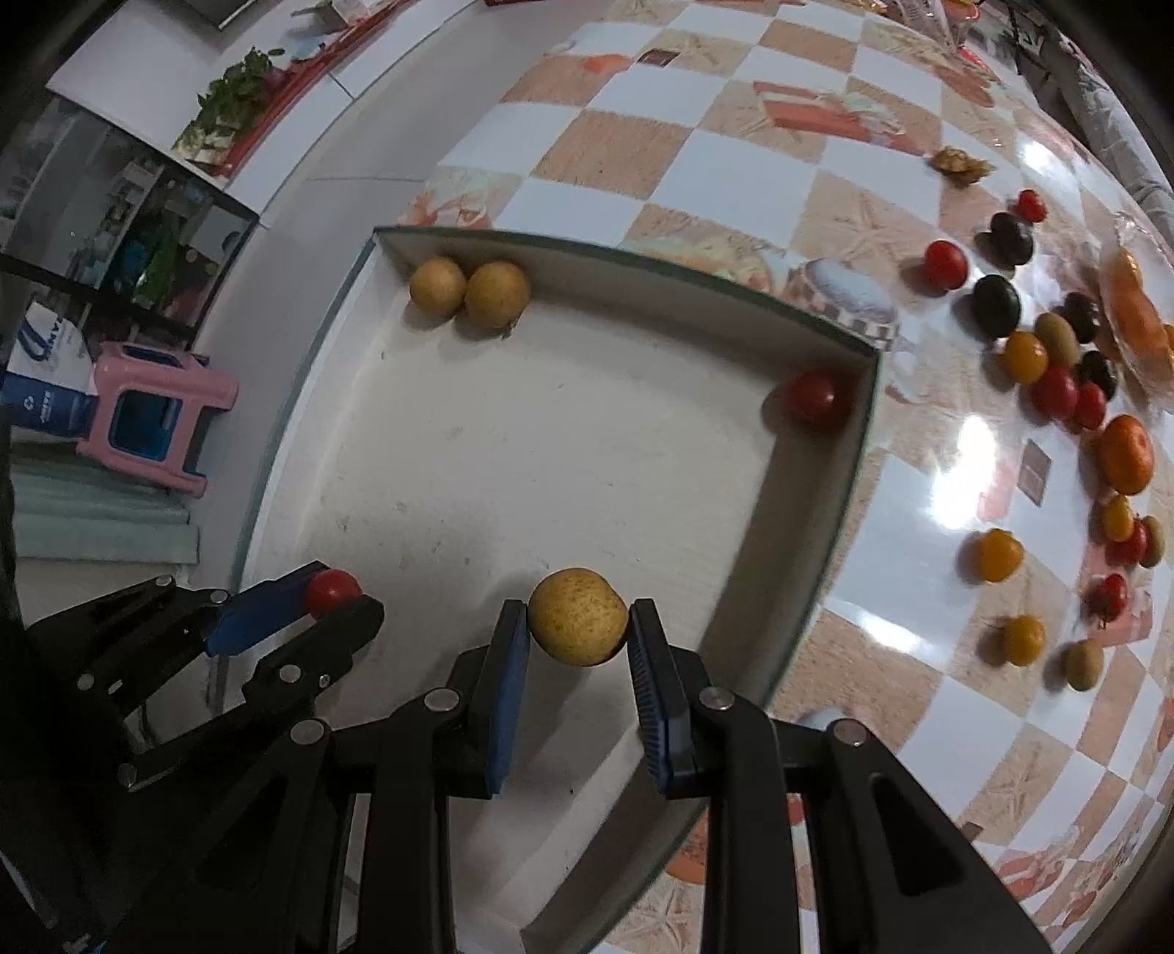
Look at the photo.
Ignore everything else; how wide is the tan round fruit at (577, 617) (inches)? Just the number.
0.9

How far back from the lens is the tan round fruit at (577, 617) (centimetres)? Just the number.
11.0

